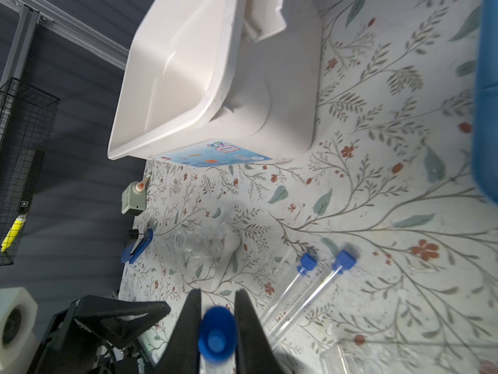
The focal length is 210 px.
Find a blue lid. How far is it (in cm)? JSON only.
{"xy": [216, 343], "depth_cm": 6.9}
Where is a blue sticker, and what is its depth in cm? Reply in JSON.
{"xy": [214, 153], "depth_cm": 28.5}
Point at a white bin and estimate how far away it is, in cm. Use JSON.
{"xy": [218, 90], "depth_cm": 13.8}
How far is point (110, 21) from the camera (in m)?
0.591
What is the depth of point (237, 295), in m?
0.089
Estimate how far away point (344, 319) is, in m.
0.202
